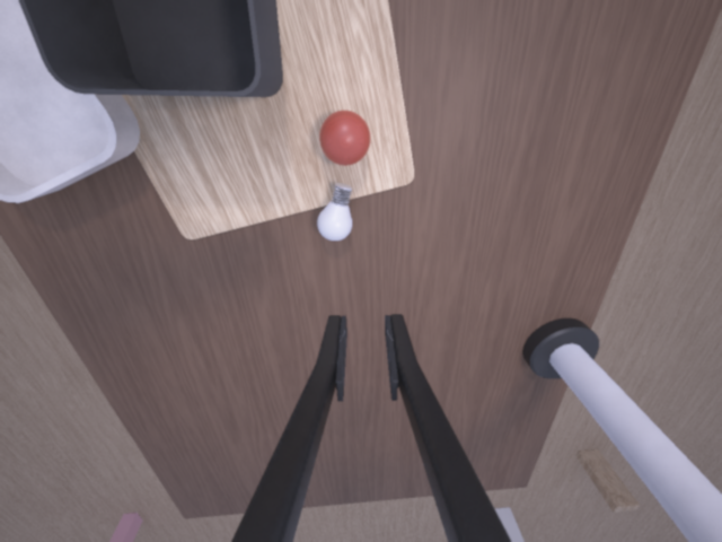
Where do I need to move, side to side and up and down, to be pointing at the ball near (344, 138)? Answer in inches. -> Left by 0.6 inches / up by 2.0 inches.
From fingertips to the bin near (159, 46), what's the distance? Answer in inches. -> 10.7 inches.
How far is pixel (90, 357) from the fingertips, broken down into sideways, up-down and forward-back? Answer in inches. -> Left by 13.2 inches / down by 7.9 inches / forward by 7.1 inches.
